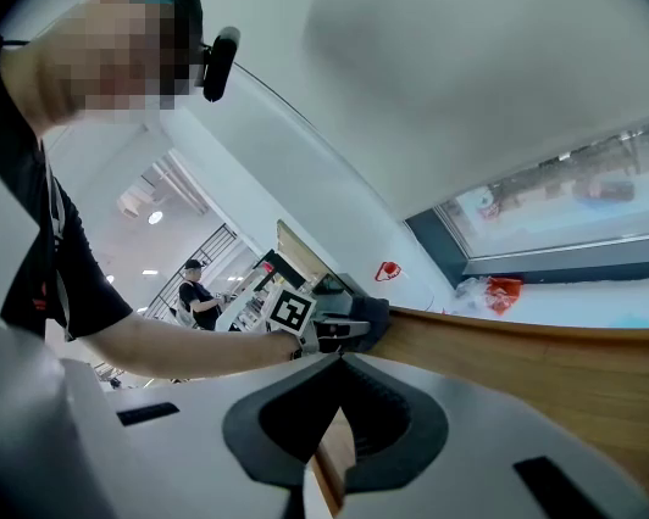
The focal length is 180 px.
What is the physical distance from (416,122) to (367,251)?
0.335 m

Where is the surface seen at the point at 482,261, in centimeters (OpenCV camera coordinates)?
(55.3, 0.3, 51.2)

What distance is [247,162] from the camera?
44.6 centimetres

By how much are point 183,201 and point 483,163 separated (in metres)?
8.053

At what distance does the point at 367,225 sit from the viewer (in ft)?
1.683

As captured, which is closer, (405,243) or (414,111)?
(414,111)

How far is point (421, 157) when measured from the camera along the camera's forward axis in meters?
0.314

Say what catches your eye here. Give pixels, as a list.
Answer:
- person [193,291]

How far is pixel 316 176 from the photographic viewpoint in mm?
489

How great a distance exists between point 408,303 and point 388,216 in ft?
0.879

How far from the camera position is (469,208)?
615 mm

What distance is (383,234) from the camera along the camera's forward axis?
20.60 inches

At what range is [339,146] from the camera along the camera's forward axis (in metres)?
0.464

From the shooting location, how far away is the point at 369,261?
19.79 inches

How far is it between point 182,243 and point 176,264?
82.0 centimetres

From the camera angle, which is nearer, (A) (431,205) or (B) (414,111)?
(B) (414,111)

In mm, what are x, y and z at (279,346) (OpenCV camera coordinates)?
(-78, 147, 293)

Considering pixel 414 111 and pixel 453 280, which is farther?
pixel 453 280
